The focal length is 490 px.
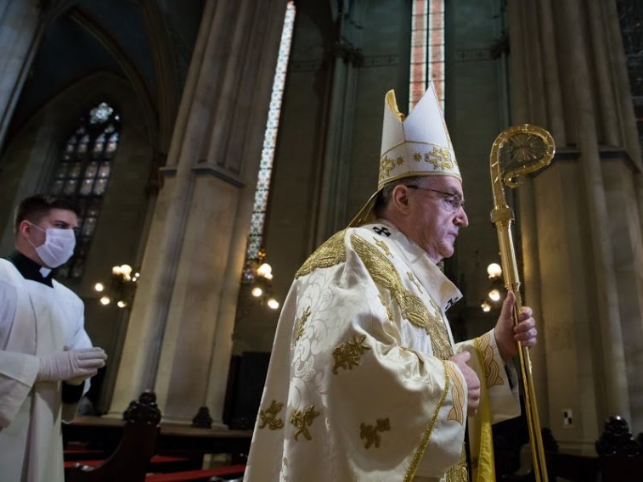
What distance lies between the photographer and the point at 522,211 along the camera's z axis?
19.0ft

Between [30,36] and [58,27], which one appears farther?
[58,27]

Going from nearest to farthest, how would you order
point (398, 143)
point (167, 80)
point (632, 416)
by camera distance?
point (398, 143) → point (632, 416) → point (167, 80)

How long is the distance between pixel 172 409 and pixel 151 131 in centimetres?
1073

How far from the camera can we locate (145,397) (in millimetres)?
2789

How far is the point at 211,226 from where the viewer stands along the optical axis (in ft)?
21.5

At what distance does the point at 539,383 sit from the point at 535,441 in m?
4.06

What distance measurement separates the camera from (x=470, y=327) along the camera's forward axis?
10.2 metres

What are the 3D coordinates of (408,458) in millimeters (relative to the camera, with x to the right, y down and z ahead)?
(187, 470, 1051)

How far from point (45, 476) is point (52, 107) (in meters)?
17.0

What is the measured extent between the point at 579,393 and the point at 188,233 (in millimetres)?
4798

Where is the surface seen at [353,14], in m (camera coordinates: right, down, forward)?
(0.92, -6.42, 13.83)

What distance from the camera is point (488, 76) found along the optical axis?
1241 centimetres

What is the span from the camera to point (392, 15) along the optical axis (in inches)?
541

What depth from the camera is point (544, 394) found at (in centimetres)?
497

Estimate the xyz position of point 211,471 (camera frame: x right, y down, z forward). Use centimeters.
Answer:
(-80, 168, 357)

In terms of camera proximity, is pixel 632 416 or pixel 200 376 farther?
pixel 200 376

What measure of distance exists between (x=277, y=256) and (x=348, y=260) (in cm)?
1026

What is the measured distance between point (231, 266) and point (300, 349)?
5.50 m

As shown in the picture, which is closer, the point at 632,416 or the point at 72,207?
the point at 72,207

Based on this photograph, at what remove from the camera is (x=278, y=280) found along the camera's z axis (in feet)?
37.0

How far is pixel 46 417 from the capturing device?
1.86m

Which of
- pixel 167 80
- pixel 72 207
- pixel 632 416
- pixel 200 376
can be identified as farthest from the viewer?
pixel 167 80
